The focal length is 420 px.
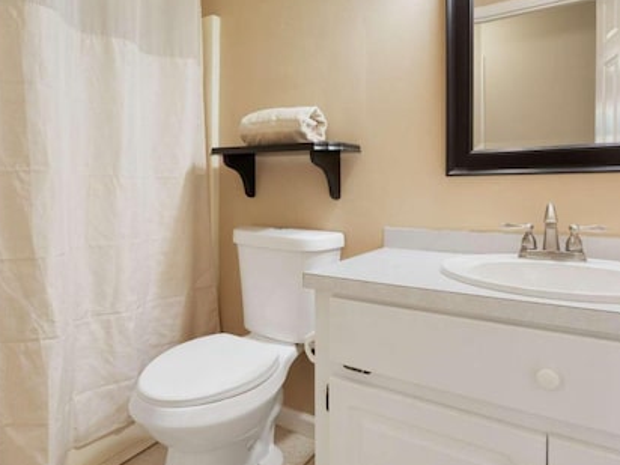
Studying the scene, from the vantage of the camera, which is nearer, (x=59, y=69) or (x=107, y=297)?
(x=59, y=69)

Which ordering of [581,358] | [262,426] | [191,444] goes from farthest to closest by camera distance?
1. [262,426]
2. [191,444]
3. [581,358]

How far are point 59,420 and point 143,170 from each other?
33.7 inches

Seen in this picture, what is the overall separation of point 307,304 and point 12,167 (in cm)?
99

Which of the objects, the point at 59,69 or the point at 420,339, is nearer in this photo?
the point at 420,339

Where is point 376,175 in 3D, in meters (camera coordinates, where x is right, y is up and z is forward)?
(0.23, 0.20, 1.48)

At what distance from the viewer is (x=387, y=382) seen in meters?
0.95

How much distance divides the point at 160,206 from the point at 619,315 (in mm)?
1405

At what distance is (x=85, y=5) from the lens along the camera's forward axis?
51.9 inches

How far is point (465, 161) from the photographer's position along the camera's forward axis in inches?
51.9

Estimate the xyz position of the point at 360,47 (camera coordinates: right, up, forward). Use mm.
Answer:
(175, 660, 1467)

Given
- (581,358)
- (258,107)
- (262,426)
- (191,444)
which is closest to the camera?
(581,358)

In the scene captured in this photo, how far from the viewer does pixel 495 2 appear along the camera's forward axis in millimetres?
1264

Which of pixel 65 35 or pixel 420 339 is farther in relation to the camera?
pixel 65 35

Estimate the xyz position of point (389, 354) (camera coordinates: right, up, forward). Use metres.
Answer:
(0.16, -0.25, 0.92)

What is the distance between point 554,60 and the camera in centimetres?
121

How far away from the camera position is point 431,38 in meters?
1.35

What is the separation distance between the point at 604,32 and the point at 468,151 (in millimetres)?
445

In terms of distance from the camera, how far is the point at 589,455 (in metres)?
0.77

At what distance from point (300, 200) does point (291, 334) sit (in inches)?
20.0

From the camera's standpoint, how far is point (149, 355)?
5.29ft

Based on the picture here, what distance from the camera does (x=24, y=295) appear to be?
1168 millimetres

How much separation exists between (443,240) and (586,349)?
2.08ft
